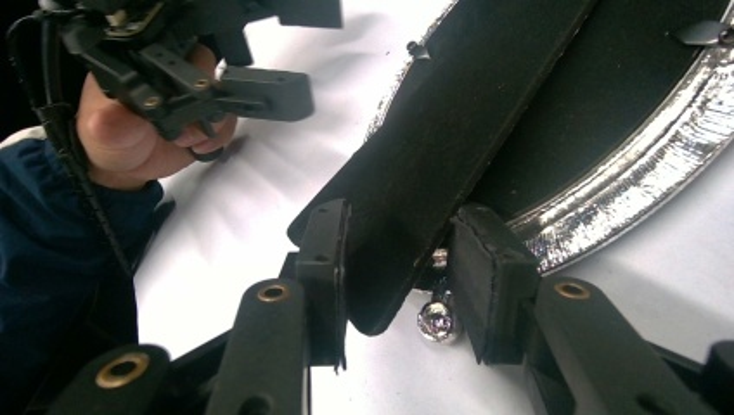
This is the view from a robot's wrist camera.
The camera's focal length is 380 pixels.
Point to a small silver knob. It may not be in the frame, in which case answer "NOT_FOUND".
<438, 319>

